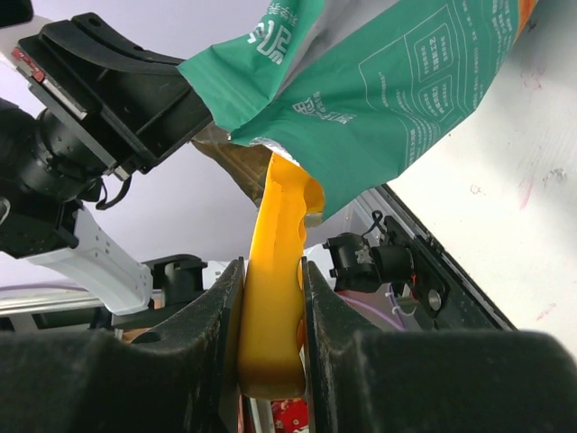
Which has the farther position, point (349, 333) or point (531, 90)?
point (531, 90)

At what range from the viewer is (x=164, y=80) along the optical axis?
22.4 centimetres

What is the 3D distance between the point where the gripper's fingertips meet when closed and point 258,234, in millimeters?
15

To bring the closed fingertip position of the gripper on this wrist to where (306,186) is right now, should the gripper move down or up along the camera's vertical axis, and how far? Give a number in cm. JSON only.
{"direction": "up", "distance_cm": 3.7}

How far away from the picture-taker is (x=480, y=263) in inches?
17.26

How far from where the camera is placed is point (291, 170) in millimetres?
194

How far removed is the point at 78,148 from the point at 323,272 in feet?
1.204

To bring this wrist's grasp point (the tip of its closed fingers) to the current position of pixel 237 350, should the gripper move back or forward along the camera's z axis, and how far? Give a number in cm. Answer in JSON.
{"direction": "back", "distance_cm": 4.1}

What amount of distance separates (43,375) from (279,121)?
0.192 m

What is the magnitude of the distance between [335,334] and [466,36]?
0.802 feet

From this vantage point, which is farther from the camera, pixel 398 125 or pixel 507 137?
pixel 507 137

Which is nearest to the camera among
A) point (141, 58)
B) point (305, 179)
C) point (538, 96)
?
point (305, 179)

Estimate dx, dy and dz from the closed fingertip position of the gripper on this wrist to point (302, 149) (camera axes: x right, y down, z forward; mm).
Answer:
(12, -57, 45)

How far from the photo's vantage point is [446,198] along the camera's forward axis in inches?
19.56

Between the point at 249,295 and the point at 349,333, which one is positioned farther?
the point at 249,295

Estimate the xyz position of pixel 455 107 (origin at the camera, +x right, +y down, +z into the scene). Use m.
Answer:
(0.124, -0.083, 0.264)

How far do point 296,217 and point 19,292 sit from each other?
2.953 ft

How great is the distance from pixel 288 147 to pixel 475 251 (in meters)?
0.359

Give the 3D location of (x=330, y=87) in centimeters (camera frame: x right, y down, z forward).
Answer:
(2.5, -8.2, 22.0)

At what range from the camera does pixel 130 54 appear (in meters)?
0.236

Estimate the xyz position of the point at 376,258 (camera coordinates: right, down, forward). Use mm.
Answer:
(138, 64, 571)

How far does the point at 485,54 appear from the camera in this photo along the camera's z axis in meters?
0.247

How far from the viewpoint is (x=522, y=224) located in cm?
37.3

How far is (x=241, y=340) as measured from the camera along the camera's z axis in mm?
110

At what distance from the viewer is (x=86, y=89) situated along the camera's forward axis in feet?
0.732

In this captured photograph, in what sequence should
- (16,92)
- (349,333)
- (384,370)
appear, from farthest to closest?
(16,92) → (349,333) → (384,370)
